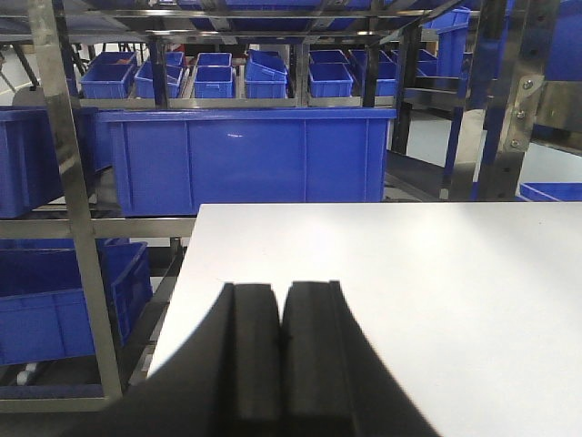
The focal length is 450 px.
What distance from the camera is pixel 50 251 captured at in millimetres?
1288

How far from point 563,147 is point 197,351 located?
76.3 cm

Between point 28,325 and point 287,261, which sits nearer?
point 287,261

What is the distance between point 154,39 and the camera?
4.155 feet

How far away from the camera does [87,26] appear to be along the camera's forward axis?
105.3cm

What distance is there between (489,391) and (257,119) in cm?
48.7

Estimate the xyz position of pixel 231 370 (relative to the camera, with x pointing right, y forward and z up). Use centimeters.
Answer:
(-0.9, 8.3, -3.1)

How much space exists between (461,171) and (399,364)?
458 mm

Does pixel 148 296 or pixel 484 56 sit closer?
pixel 484 56

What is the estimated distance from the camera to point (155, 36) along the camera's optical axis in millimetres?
1218

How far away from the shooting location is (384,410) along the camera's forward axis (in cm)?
6.9

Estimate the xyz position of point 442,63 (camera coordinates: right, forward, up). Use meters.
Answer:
(0.530, 1.463, 0.440)

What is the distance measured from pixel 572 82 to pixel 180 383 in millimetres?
758

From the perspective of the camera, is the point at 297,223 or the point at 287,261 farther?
the point at 297,223

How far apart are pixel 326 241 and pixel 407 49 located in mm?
921

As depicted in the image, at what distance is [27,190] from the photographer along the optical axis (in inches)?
29.80

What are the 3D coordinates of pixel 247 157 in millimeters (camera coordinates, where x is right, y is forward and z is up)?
(-50, 724, 68)

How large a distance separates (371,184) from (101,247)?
48.7 cm

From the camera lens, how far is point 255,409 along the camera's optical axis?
0.075 m

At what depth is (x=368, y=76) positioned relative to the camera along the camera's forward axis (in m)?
1.419

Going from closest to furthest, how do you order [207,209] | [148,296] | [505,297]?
[505,297] → [207,209] → [148,296]

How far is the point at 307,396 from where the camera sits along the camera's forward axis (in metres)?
0.075

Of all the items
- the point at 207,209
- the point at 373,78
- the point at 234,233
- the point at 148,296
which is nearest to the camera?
the point at 234,233
